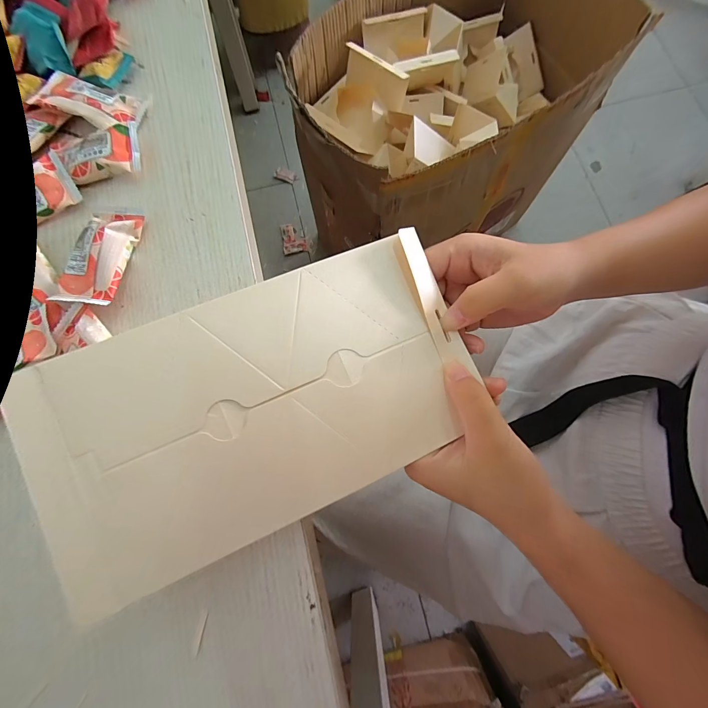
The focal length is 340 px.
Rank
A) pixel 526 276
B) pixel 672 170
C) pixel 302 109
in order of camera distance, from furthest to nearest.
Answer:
pixel 672 170 > pixel 302 109 > pixel 526 276

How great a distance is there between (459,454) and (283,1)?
137.5cm

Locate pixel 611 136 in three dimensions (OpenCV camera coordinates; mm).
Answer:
(795, -673, 1054)

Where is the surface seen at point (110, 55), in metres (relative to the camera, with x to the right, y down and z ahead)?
(-0.188, -0.230, 0.263)

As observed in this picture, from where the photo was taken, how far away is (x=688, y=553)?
10.46 inches

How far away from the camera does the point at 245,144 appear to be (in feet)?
3.559

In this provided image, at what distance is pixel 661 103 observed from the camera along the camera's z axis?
1089 mm

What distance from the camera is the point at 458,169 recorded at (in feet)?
1.709

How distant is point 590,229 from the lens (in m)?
1.054

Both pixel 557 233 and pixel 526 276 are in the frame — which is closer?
pixel 526 276

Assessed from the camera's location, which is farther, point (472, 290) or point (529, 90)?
point (529, 90)

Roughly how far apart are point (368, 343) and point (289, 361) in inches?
1.84

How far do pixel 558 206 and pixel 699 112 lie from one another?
0.552 m

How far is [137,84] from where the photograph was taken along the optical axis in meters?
0.270

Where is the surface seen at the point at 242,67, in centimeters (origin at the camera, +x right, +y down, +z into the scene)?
(-35.0, -90.0, 107.0)

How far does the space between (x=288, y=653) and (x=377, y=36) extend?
33.58 inches

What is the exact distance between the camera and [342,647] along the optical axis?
2.452 feet

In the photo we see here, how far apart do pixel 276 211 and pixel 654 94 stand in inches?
50.12

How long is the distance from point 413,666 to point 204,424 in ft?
2.592

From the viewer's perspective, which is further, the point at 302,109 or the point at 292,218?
the point at 292,218

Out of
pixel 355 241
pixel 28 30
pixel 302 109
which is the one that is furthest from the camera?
pixel 355 241

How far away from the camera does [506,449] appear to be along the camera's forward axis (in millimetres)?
182

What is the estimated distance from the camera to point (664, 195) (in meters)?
1.028
